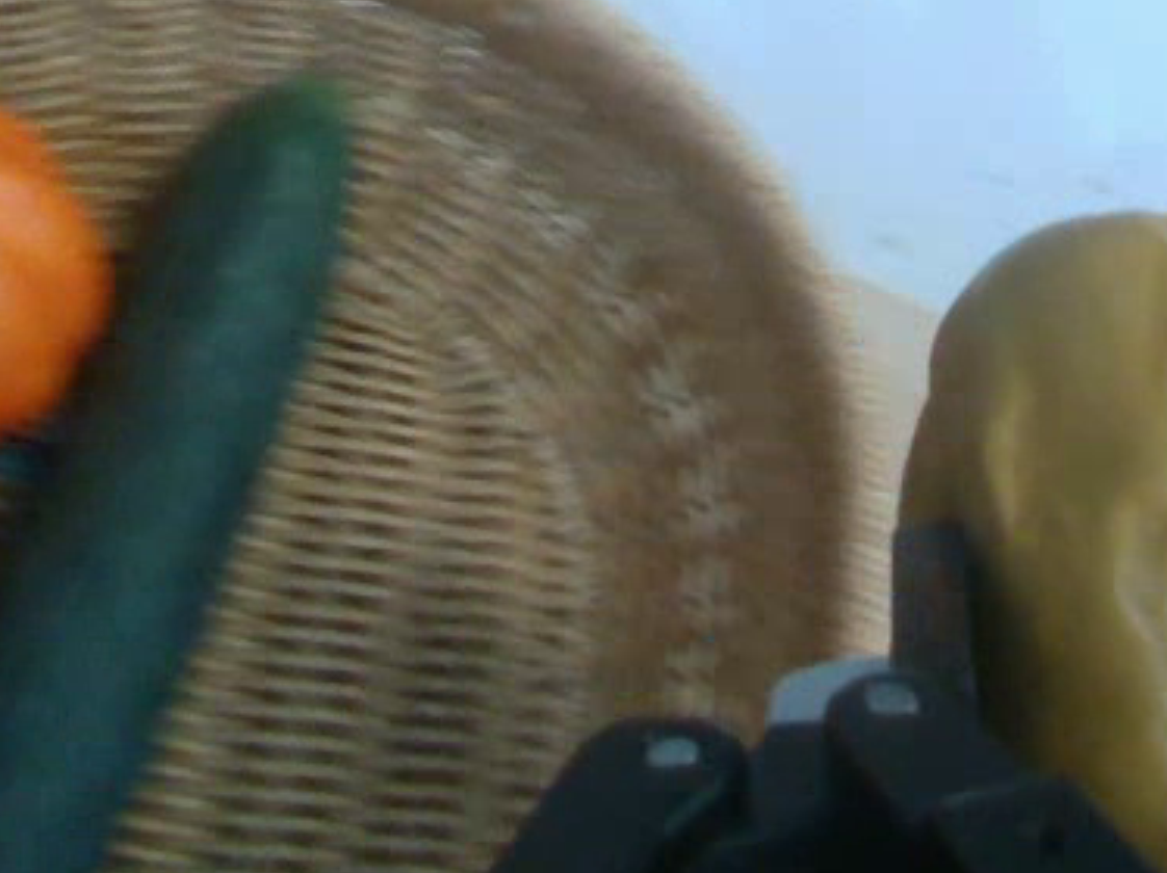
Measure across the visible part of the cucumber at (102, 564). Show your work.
Real size ≈ 3.6 cm
Edges: (12, 528), (209, 607)
Size in the image = √((209 - 12)² + (607 - 528)²) = 212 px
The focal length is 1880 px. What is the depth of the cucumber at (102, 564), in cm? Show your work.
Depth = focal length · real size / size in the image = 1880 · 3.6 / 212 = 31.9 cm
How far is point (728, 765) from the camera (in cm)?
13.2
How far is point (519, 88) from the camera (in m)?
0.387
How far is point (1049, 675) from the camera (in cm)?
16.5
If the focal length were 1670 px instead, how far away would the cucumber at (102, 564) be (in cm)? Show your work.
Depth = focal length · real size / size in the image = 1670 · 3.6 / 212 = 28.4 cm
